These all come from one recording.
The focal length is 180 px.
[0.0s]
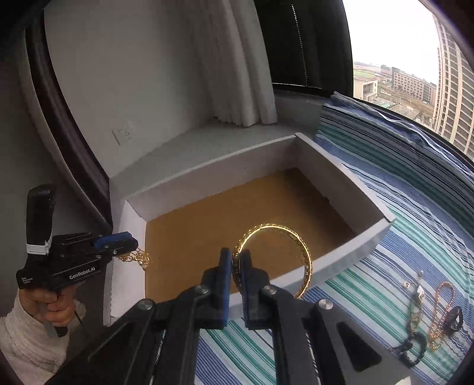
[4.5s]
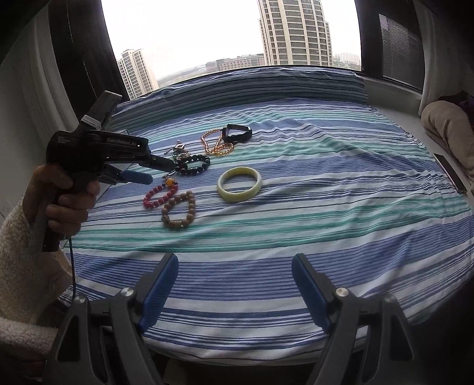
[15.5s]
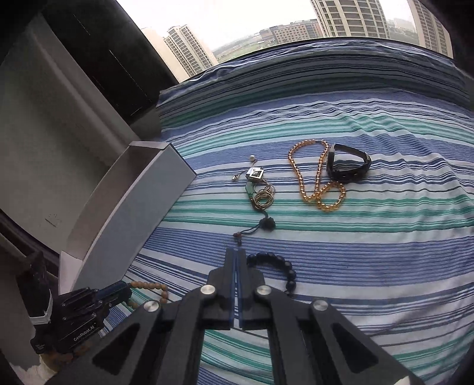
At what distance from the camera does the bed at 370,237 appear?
~174 millimeters
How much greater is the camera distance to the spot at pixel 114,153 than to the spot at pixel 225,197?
~472 millimeters
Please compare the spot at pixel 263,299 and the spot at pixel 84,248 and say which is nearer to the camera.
the spot at pixel 263,299
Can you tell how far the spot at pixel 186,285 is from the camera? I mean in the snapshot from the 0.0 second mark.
~316 millimeters
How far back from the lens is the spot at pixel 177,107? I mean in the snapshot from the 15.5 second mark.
~608 millimeters
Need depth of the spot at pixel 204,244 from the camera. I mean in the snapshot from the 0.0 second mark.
~375 millimeters
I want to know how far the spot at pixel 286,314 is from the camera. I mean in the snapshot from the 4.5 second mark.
~164 millimeters
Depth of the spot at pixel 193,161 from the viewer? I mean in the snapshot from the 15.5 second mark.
~446 millimeters
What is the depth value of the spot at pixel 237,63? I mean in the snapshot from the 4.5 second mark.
~683 millimeters
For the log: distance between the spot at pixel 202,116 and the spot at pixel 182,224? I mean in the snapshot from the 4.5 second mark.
~502 millimeters
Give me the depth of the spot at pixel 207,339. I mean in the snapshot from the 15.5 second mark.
~190 millimeters
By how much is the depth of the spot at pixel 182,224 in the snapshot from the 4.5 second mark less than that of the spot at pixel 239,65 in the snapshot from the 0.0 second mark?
276 millimeters
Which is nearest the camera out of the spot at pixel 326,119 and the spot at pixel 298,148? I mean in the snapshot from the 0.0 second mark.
the spot at pixel 298,148
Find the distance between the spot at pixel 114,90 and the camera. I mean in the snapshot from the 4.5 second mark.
~697 millimeters
